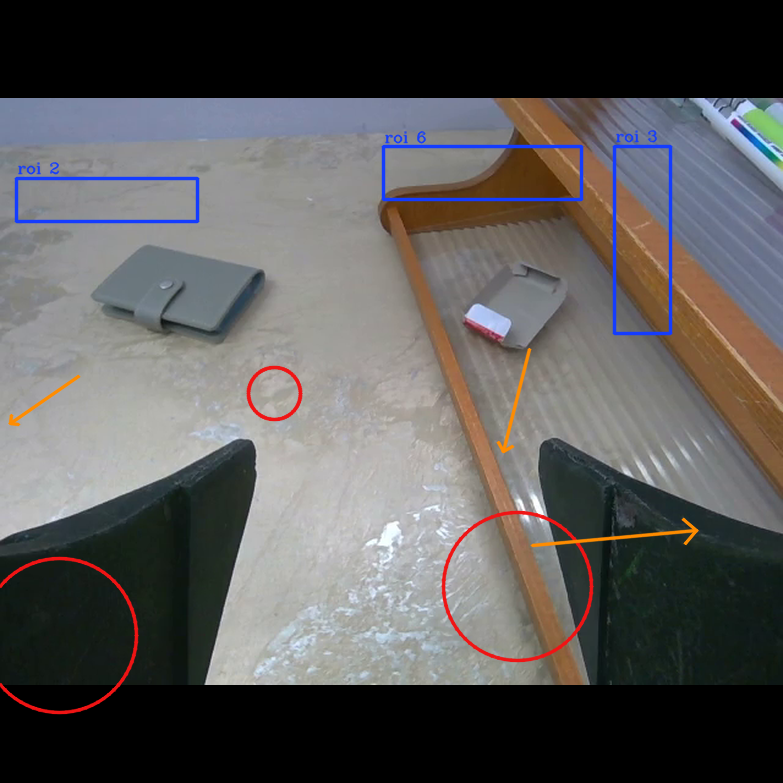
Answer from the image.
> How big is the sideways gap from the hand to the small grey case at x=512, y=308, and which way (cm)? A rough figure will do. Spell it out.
Right by nine centimetres
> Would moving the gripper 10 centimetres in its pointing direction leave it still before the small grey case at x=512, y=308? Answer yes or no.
Yes
